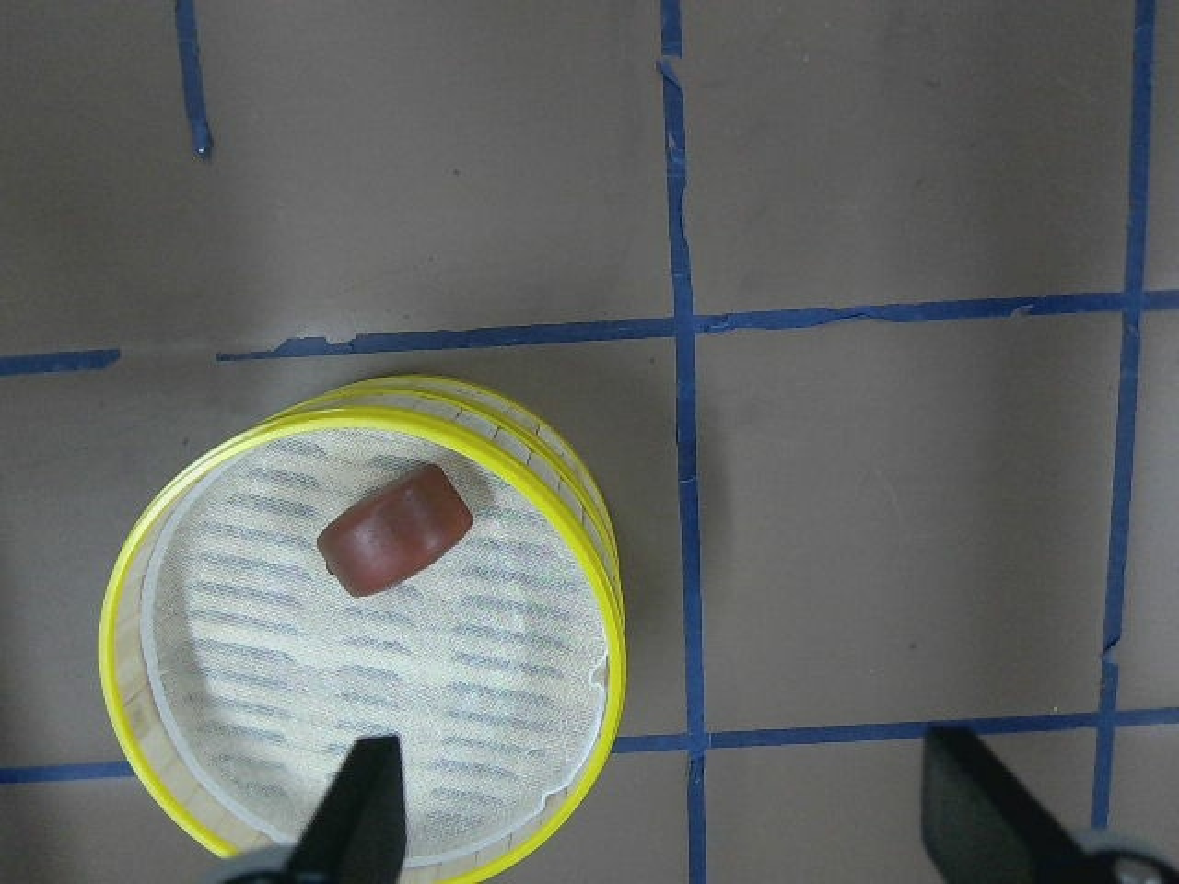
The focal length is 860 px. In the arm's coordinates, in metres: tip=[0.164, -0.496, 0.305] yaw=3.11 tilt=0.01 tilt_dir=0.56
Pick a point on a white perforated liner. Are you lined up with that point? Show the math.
White perforated liner: pixel (295, 682)
Going straight down, the gripper lands at: (619, 483)
Gap right in the image ≈ -0.154 m
Gap up in the image ≈ -0.079 m
Image right, in the arm's axes = (cos(yaw), sin(yaw)) = (cos(3.11), sin(3.11)) = (-1.000, 0.032)
Image up, in the arm's axes = (-sin(yaw), cos(yaw)) = (-0.032, -1.000)
Move = gap right × image right + gap up × image up = -0.154 × (-1.000, 0.032) + (-0.079) × (-0.032, -1.000) = (0.157, 0.074) m
Goal = tip + move = (0.164, -0.496) + (0.157, 0.074) = (0.321, -0.422) m
Length of the move = √(0.157² + 0.074²) = 0.174 m
Lined up (within 0.02 m)? 0.174 ≥ 0.02, so no
